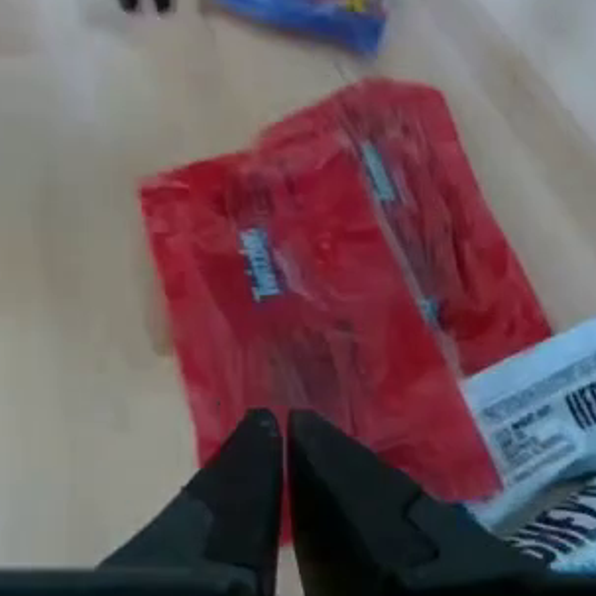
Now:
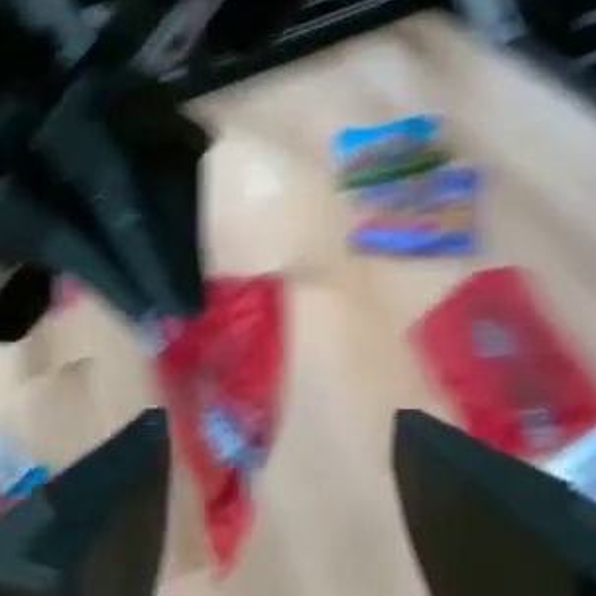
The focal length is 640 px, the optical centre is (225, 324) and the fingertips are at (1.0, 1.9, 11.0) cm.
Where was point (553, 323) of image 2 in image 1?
[474, 177]
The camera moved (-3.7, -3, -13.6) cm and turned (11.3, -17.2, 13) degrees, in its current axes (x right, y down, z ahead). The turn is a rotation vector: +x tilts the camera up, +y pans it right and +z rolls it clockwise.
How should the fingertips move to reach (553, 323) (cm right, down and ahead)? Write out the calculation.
Match in image 1: (474, 177)
Lens distortion: small
Without the rotation = (474, 177) rotated by (-11.3, 17.2, -13) degrees = (682, 209)
Shift in x = 682 − 553 = 129 px
Pixels from centre = 682 − 225 = 457 px
Depth = (focal length × move right − pixels from centre × move ahead) ÷ shift = (640 × (-3.7) − 457 × (-13.6)) ÷ 129 = (-2368 − (-6215.2)) ÷ 129 = 3847.2 ÷ 129 = 29.8 cm
Right of the camera = (x − centre x) × depth ÷ focal length = (553 − 225) × 29.8 ÷ 640 = 15.3 cm
Down from the camera = (y − centre y) × depth ÷ focal length = (323 − 324) × 29.8 ÷ 640 = 0.0 cm
From the fingertips = (right, down, depth) − fingertips = (15.3, 0.0, 29.8) − (1.0, 1.9, 11.0) = (14.3, -1.9, 18.8) cm
Between the fingers? no
